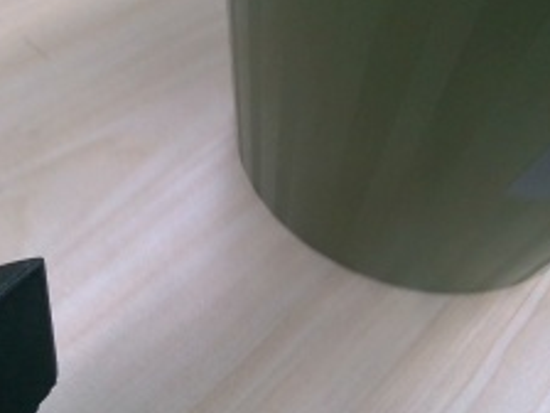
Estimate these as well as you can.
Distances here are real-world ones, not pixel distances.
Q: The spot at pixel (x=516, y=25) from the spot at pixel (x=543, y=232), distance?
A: 82 millimetres
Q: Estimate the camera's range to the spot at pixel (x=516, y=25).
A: 105 millimetres
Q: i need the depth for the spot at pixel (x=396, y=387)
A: 182 millimetres
